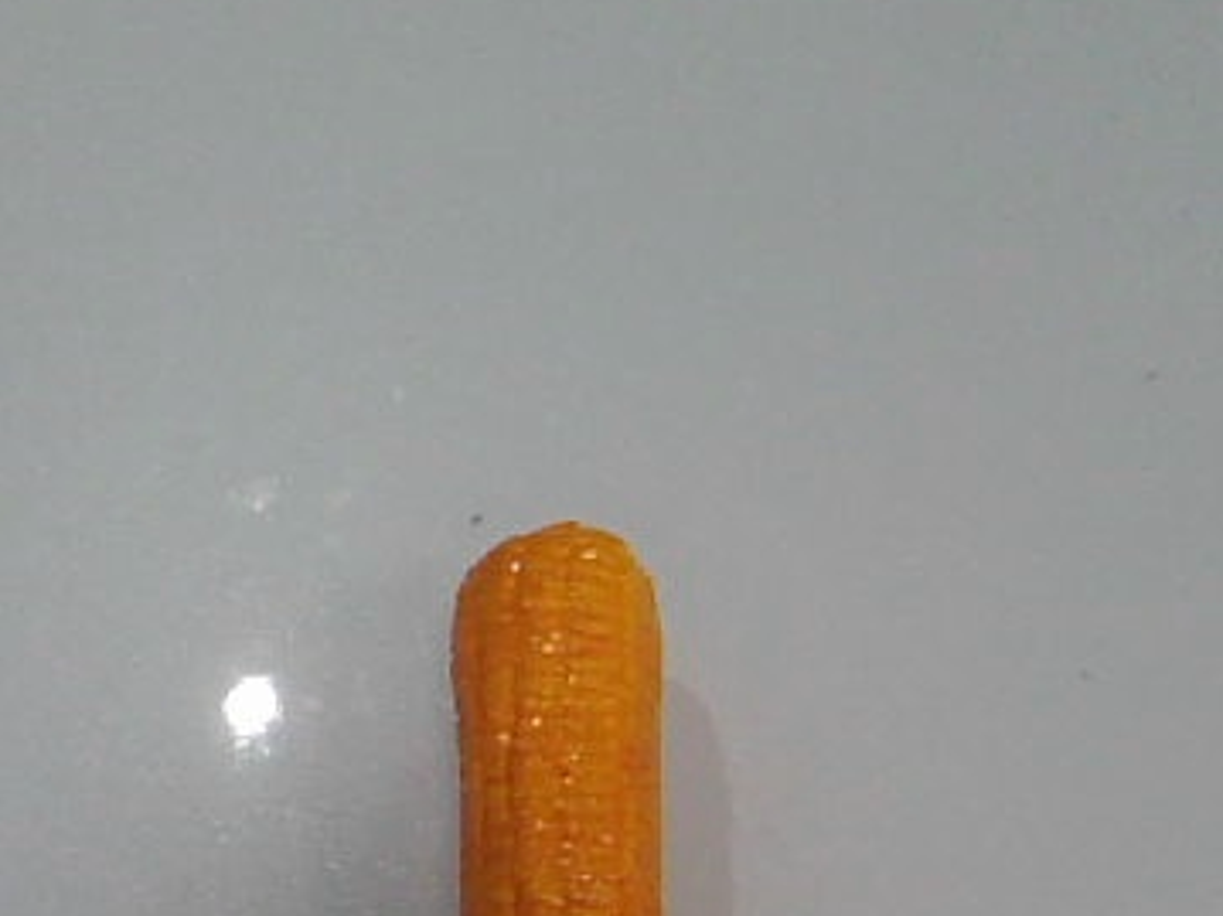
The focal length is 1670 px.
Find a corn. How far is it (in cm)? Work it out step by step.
Position in the image: (556, 624)
Edge pixels: (460, 860), (657, 858)
Size in pixels = √((657 - 460)² + (860 - 858)²) = 197 px
Physical size ≈ 3.8 cm
Distance = focal length · physical size / size in pixels = 1670 · 3.8 / 197 = 32.2 cm
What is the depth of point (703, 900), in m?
0.354
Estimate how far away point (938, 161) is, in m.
0.444
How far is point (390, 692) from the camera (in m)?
0.390
